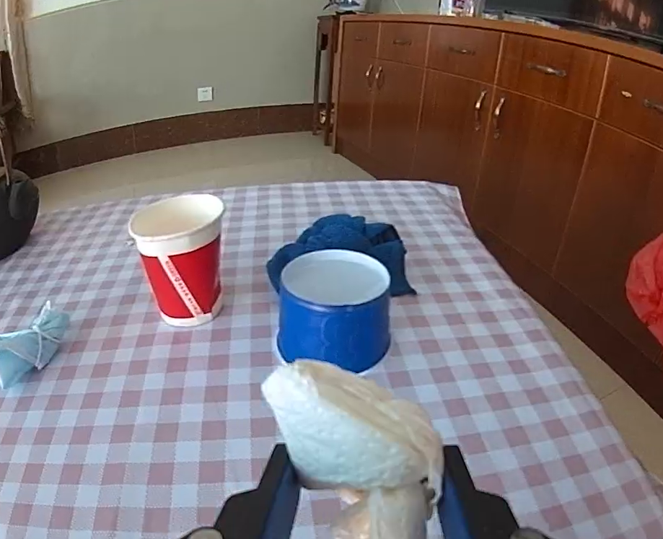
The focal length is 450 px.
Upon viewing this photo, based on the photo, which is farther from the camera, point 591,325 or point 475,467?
point 591,325

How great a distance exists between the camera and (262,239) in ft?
1.442

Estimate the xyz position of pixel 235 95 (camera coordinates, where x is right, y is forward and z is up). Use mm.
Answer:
(-586, 2506, 1071)

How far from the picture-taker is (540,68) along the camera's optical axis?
39.61 inches

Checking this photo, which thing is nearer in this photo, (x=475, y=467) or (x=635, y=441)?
(x=475, y=467)

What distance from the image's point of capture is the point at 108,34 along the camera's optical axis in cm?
202.0

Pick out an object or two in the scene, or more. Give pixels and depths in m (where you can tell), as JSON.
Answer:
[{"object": "white crumpled plastic bag", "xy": [353, 431], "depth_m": 0.095}, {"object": "blue cloth", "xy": [346, 243]}, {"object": "blue tub", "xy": [336, 314], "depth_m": 0.255}, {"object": "checked table", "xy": [15, 444], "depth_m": 0.213}, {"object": "red paper cup", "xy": [182, 260], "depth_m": 0.284}, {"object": "small blue tied packet", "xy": [25, 348], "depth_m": 0.255}]

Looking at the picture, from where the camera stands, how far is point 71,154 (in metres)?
2.268

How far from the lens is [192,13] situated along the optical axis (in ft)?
7.042

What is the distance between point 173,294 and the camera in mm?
298

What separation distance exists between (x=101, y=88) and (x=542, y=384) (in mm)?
2668

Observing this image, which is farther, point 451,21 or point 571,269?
point 451,21

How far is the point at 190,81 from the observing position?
7.736 ft

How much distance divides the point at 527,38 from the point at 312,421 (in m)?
1.269

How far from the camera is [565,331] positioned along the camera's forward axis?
107.1cm

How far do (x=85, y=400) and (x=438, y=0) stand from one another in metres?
2.188

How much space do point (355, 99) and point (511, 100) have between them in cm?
103.6

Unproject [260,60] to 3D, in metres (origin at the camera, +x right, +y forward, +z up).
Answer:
(-0.435, 2.442, 1.273)
